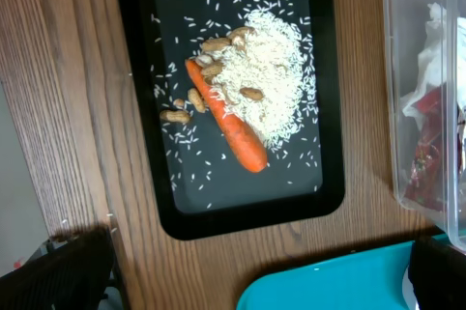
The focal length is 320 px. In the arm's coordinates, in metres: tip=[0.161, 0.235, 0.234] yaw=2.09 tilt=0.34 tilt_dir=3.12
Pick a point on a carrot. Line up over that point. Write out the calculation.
Carrot: pixel (227, 118)
Going straight down, the gripper lands at: (220, 132)
Offset right in the image ≈ 0.006 m
Offset up in the image ≈ 0.016 m
Image right, in the arm's axes = (cos(yaw), sin(yaw)) = (cos(2.09), sin(2.09)) = (-0.496, 0.868)
Image up, in the arm's axes = (-sin(yaw), cos(yaw)) = (-0.868, -0.496)
Move = offset right × image right + offset up × image up = 0.006 × (-0.496, 0.868) + 0.016 × (-0.868, -0.496) = (-0.017, -0.003) m
Goal = tip + move = (0.161, 0.235) + (-0.017, -0.003) = (0.144, 0.232) m
Distance to move = √((-0.017)² + (-0.003)²) = 0.017 m
Lined up before moving (within 0.02 m)? 0.017 < 0.02, so yes
